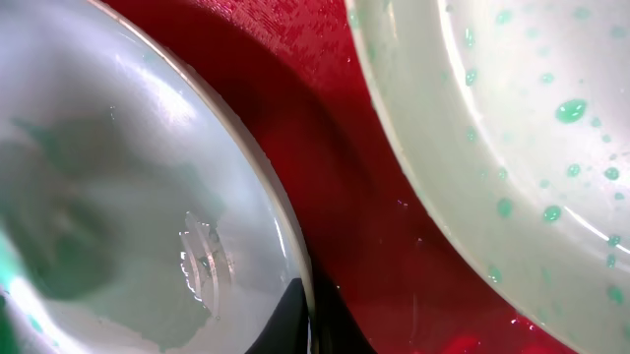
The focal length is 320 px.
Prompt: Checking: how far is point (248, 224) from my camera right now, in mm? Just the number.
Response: 93

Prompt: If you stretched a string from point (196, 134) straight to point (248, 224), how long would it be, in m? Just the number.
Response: 0.029

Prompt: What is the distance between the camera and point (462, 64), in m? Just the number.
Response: 0.061

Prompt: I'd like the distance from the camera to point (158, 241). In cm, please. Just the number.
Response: 10.7

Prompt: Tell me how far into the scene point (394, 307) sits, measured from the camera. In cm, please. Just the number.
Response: 9.3

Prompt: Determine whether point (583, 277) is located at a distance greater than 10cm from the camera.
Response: no

